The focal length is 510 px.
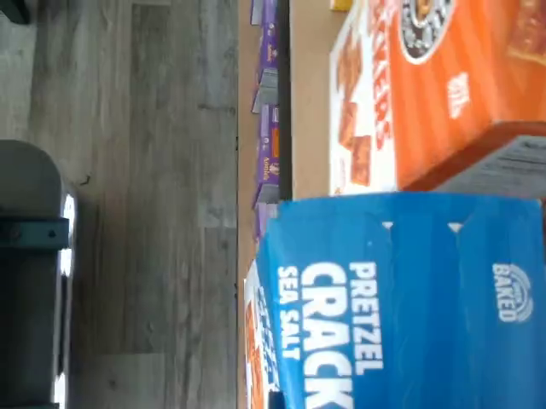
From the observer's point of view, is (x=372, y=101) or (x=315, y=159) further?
(x=315, y=159)

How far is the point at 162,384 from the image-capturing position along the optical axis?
0.973 metres

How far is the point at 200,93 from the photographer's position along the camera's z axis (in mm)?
1112

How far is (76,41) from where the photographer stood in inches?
43.31

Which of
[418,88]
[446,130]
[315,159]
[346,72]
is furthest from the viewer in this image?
[315,159]

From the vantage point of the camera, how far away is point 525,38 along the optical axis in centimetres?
15.2

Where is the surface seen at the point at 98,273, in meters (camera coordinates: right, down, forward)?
(-0.352, 0.117, 1.002)

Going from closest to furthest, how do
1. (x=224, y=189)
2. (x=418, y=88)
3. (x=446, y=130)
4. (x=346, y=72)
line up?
(x=446, y=130), (x=418, y=88), (x=346, y=72), (x=224, y=189)

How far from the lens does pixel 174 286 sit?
101.5 centimetres

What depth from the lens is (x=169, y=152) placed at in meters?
1.073

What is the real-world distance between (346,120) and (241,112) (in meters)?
0.769

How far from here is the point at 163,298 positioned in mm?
1007

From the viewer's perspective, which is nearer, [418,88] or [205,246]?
[418,88]

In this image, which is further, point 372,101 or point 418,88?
point 372,101

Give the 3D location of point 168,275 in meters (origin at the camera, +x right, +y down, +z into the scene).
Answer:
(-0.221, 0.123, 1.018)

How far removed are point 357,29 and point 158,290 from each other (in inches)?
31.81

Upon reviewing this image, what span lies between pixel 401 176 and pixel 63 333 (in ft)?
2.097

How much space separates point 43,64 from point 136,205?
0.360 metres

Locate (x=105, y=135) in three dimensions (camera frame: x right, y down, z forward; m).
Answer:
(-0.359, -0.162, 1.061)

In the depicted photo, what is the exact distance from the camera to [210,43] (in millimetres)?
1141

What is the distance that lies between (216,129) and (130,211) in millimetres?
250

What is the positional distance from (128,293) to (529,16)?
948 mm

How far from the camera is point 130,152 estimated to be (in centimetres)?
106.1
